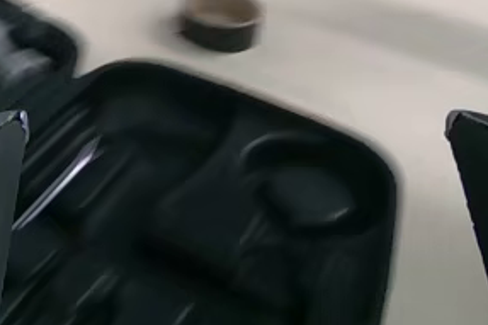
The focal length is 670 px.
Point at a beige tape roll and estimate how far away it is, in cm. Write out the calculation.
Pixel: (221, 17)
Endpoints: (180, 6), (256, 31)
Size in pixels = √((256 − 180)² + (31 − 6)²) = 80 px
Physical size ≈ 4.6 cm
Depth = focal length × physical size ÷ size in pixels = 670 × 4.6 ÷ 80 = 38.5 cm
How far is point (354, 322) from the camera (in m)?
0.20
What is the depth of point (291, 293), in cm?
21.8
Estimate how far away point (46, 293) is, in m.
0.20
